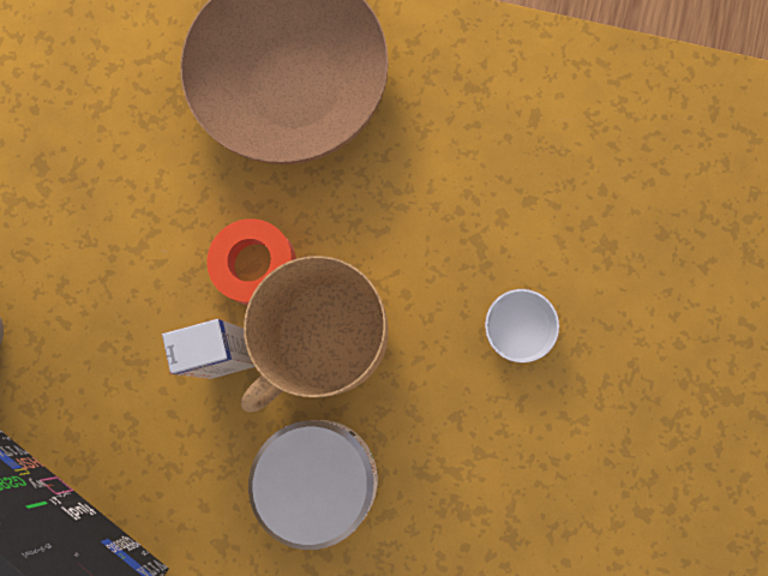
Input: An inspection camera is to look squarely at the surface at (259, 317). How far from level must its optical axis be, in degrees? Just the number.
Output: 3
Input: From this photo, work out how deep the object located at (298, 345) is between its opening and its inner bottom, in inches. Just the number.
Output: 2.8
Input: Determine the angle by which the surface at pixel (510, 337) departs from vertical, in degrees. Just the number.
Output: 90
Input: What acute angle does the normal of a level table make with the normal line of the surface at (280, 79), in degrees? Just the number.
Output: 0
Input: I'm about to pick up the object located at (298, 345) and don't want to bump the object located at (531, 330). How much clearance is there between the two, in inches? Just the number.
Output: 2.7
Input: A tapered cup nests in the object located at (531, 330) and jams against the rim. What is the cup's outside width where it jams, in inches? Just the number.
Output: 1.9
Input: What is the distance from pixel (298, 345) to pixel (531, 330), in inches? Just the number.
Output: 6.8
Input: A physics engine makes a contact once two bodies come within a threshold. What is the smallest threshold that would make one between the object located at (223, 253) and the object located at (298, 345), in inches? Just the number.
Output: 0.3
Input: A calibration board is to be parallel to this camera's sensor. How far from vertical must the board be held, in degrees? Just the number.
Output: 80
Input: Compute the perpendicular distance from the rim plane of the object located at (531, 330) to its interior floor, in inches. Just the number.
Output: 0.6
